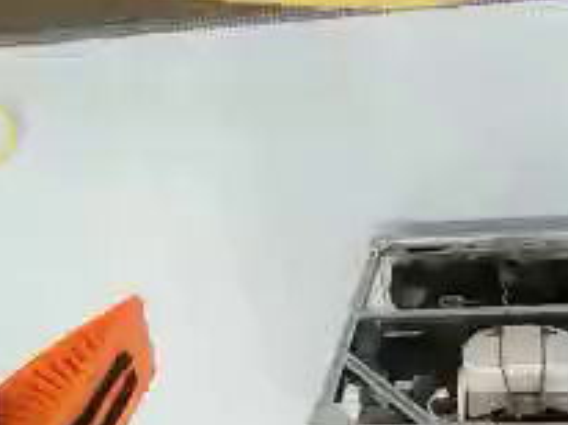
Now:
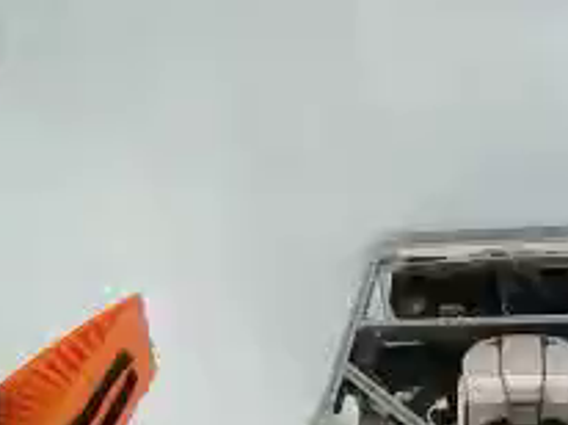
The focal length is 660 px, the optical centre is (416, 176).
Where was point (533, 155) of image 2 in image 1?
[537, 214]
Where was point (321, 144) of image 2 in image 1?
[333, 203]
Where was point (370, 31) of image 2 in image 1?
[380, 99]
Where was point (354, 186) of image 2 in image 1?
[365, 241]
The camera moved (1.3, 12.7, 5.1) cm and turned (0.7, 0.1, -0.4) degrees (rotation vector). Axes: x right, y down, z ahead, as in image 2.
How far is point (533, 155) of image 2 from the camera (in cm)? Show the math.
Same point in image 1: (537, 214)
Lens distortion: small
With the camera's turn undone = (537, 214) rotated by (-0.7, -0.1, 0.4) degrees = (536, 223)
Disparity in y = 223 - 155 = 68 px
Pixels from centre = 223 - 176 = 47 px
Depth = (focal length * move down - pixels from centre * move ahead) / disparity = (660 * 12.7 - 47 * 5.1) / 68 = (8382 - 239.7) / 68 = 8142.3 / 68 = 119.7 cm
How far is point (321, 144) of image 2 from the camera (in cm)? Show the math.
Same point in image 1: (333, 203)
Lens distortion: small
With the camera's turn undone = (333, 203) rotated by (-0.7, -0.1, 0.4) degrees = (332, 211)
Disparity in y = 211 - 144 = 67 px
Pixels from centre = 211 - 176 = 35 px
Depth = (focal length * move down - pixels from centre * move ahead) / disparity = (660 * 12.7 - 35 * 5.1) / 67 = (8382 - 178.5) / 67 = 8203.5 / 67 = 122.4 cm
